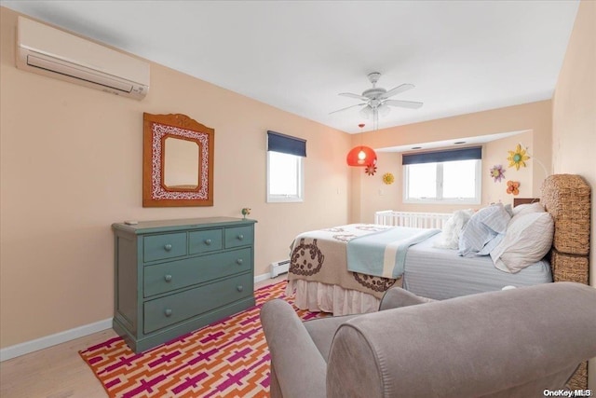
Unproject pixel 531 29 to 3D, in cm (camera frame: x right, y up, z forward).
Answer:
(179, 130, 207)

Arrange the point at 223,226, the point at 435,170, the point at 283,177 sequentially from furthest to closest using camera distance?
the point at 435,170
the point at 283,177
the point at 223,226

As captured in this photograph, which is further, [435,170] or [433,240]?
[435,170]

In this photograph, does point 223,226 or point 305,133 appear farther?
point 305,133

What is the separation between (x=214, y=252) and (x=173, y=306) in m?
0.54

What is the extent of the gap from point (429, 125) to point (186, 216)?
4001mm

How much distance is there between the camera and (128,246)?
7.03 ft

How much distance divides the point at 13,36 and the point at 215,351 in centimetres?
267

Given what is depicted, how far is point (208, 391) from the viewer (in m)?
1.61

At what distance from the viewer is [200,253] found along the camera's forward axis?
2369 mm

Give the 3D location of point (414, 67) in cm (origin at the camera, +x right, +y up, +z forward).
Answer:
(116, 130, 268)

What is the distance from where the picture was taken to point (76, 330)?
217cm

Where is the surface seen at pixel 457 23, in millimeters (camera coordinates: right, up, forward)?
(1194, 1309, 2018)

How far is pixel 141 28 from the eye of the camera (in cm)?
210

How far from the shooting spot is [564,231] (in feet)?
5.15

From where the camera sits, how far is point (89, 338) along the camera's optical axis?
2.18 meters

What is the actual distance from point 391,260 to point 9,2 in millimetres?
3326

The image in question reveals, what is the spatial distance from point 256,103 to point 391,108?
6.34ft

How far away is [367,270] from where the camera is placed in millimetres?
2354

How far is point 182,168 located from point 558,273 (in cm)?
309

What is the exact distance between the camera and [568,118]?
219cm

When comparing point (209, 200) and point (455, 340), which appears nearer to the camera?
point (455, 340)

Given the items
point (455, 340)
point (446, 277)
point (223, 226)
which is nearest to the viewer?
point (455, 340)
